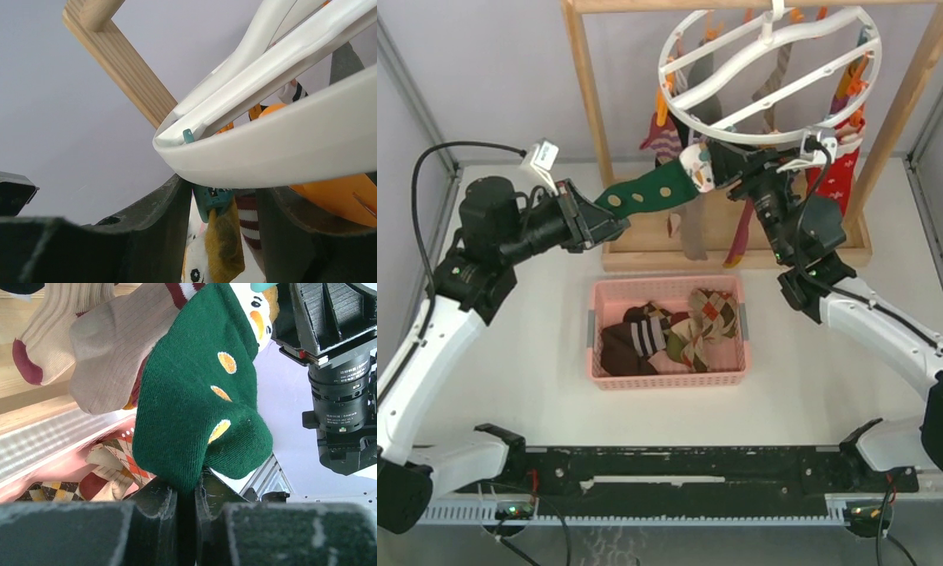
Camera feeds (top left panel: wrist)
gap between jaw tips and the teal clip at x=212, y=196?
0.019 meters
